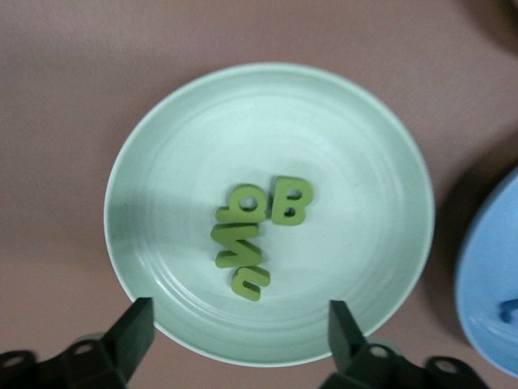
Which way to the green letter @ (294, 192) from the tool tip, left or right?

right

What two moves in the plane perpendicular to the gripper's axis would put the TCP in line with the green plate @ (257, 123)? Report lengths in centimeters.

right: 0.8, then up: 10.4

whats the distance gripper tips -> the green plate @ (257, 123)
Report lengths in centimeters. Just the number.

10.9

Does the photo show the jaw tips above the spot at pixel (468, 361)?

Yes

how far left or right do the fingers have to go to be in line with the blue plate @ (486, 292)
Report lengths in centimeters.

right: 17.1

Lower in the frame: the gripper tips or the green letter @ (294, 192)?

The gripper tips

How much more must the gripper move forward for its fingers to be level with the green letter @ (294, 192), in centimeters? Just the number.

4.2

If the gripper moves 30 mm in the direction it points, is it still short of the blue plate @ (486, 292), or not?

Yes

